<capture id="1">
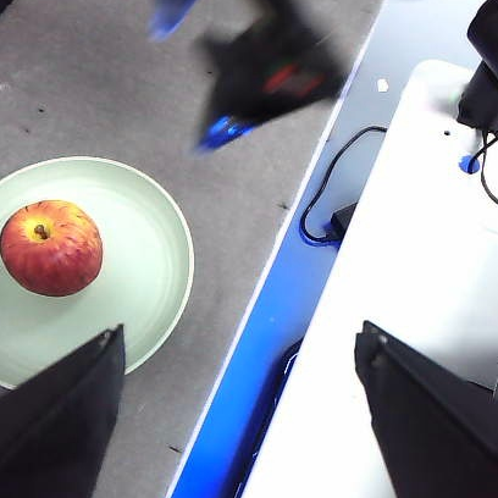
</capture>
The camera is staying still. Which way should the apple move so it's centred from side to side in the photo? right
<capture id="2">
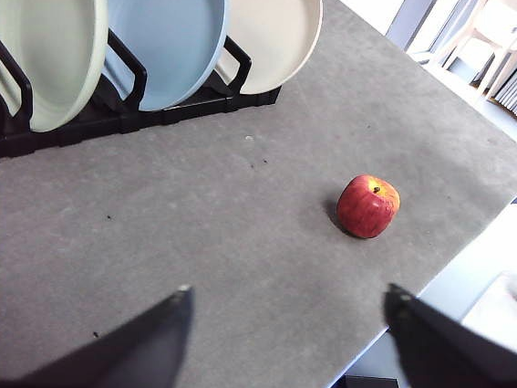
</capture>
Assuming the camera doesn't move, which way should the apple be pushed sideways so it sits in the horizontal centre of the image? left
